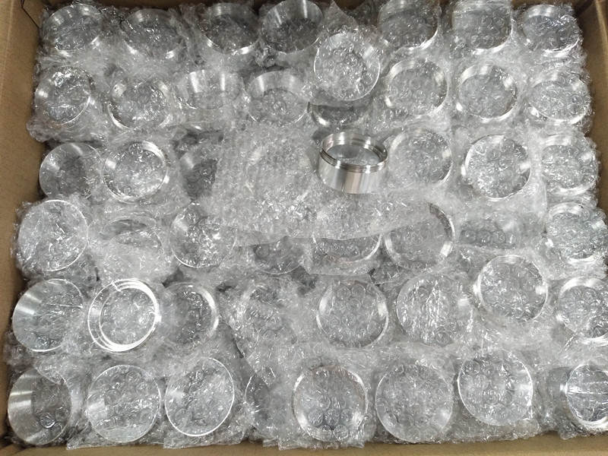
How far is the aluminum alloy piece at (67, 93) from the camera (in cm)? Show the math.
Edge pixels: (60, 65), (60, 129)
True size ≈ 6.1 cm
Size in pixels = 129 − 65 = 64 px
Focal length ≈ 460 px
Depth = focal length × true size / size in pixels = 460 × 6.1 / 64 = 43.8 cm
